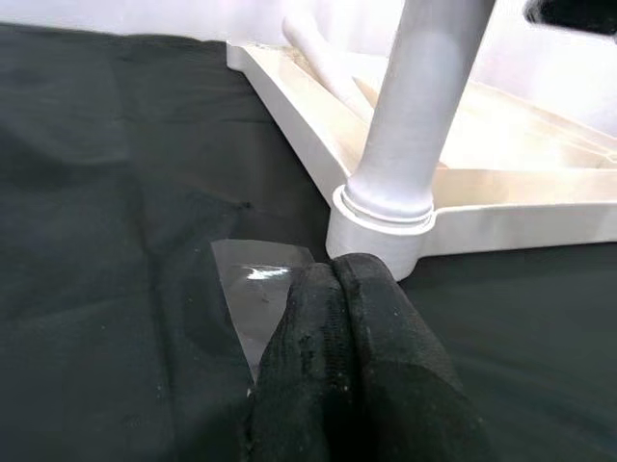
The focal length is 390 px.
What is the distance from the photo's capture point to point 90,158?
0.26m

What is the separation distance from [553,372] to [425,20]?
0.16 m

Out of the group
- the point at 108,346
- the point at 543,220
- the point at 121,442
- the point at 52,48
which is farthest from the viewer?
the point at 52,48

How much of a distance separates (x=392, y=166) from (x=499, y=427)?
114 mm

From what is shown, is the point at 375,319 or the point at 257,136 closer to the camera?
the point at 375,319

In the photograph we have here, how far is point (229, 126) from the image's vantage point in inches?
13.58

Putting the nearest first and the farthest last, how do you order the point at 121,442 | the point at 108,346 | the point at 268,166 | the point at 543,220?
the point at 121,442
the point at 108,346
the point at 543,220
the point at 268,166

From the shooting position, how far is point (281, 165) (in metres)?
0.29

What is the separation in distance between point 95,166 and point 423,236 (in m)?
0.21

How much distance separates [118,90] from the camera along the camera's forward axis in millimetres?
380

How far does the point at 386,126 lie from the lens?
0.17m

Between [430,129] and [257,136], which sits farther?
[257,136]

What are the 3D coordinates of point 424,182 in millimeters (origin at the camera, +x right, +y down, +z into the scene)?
(52, -22, 178)

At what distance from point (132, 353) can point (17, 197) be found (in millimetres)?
133

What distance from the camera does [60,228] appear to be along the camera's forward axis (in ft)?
0.66

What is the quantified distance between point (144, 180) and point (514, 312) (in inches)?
9.16

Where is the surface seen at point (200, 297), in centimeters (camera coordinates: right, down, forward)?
(-5.0, 3.1, 17.7)

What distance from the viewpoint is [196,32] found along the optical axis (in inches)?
24.92

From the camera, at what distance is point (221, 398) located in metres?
0.14

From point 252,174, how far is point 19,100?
0.22 meters

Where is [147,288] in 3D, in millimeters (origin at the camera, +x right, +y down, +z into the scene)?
(-74, 27, 177)

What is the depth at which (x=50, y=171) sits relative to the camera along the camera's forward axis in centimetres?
24.1

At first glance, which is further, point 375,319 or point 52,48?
point 52,48
